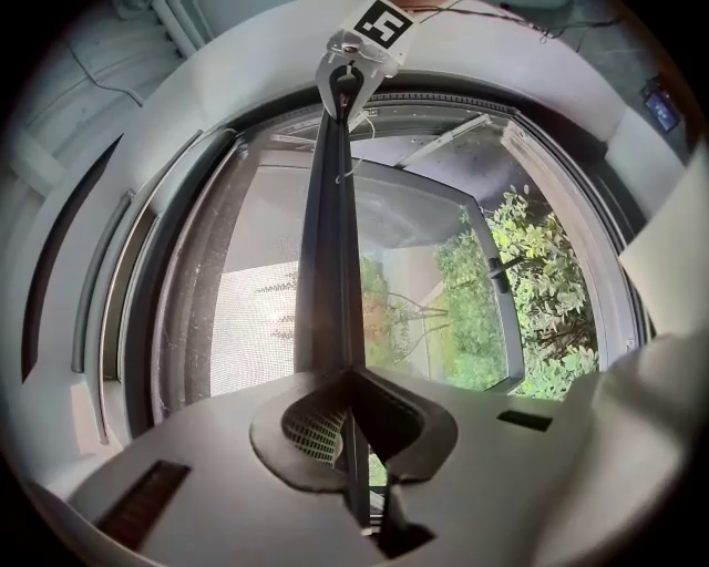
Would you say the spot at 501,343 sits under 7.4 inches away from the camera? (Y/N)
N
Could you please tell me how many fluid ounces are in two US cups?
16 fluid ounces
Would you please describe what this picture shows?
A fisheye view shows a gripper in front of a window with a dark vertical frame, a mesh screen on the left, and an open pane with leafy plants outside on the right.
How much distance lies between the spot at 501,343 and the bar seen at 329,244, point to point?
22.9 inches
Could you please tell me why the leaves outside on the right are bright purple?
The leaves outside on the right are actually green, not purple.
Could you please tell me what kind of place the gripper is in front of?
An open window
